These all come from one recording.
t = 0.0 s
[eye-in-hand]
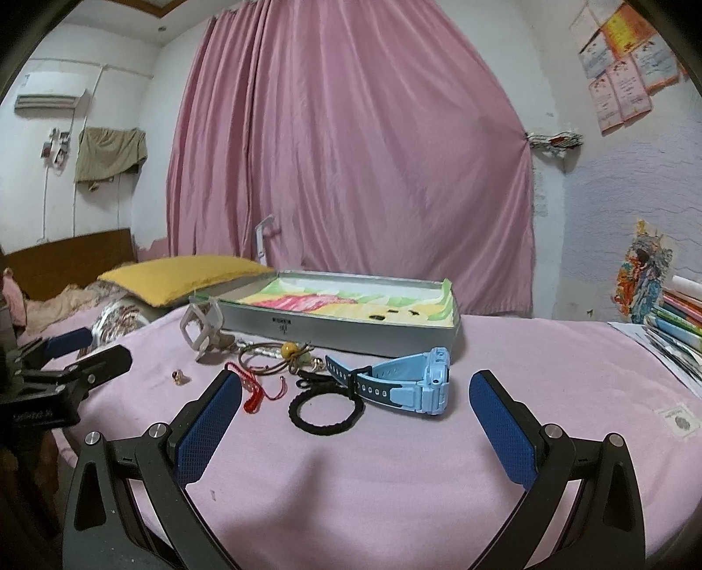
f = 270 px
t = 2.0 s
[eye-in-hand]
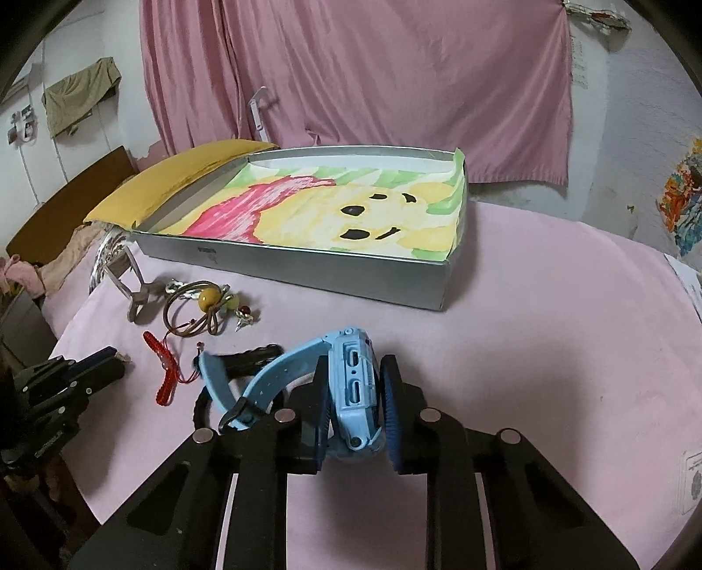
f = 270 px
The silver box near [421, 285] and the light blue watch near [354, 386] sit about 0.08 m from each other.
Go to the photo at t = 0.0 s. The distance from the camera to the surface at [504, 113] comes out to 1.03 m.
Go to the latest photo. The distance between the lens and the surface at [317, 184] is 0.32 m.
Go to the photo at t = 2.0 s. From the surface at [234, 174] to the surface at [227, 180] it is 0.02 m.
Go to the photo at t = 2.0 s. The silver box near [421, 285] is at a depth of 0.15 m.
